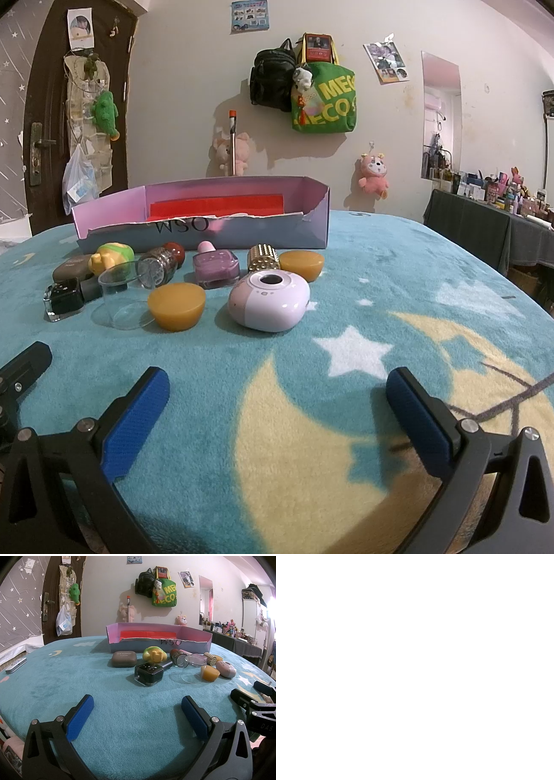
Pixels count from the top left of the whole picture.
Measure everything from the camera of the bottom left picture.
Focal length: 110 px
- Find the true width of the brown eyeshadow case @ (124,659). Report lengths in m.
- roughly 0.048 m
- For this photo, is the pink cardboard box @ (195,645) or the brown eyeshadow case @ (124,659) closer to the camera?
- Pretty sure it's the brown eyeshadow case.
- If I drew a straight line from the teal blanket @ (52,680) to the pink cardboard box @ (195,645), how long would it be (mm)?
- Roughly 351 mm in a straight line.
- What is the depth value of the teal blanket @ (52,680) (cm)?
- I'd estimate 14.2 cm.
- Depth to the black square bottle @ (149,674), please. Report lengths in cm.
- Around 13.9 cm.
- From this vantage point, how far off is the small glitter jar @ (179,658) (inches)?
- The depth is 7.7 in.
